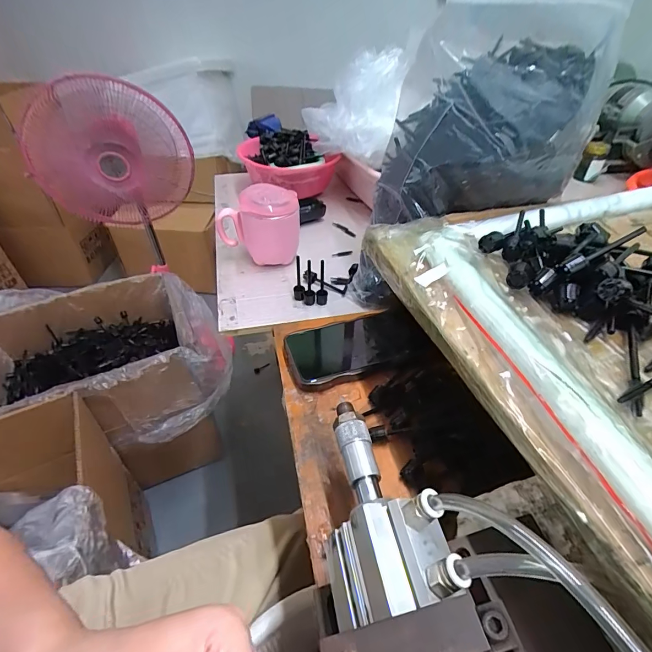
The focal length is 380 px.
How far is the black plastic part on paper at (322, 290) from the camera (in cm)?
47.7
